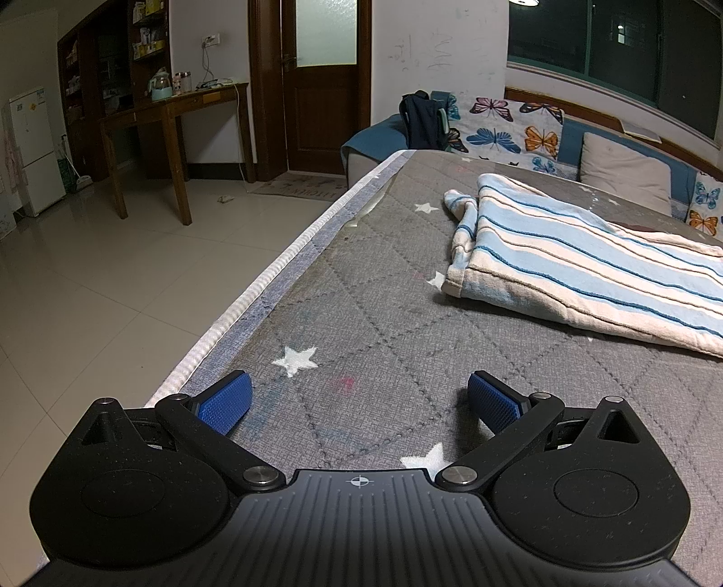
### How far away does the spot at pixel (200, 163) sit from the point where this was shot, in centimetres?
Roughly 242.1 cm

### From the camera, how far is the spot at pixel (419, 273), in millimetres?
Roughly 237 mm

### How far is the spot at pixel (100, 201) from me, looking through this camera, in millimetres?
Roughly 2369 mm

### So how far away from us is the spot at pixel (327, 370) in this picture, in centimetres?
Roughly 16.9 cm

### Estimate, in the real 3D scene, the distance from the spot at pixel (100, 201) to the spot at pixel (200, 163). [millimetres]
Roughly 1106 mm

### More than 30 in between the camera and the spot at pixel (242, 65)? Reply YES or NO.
YES

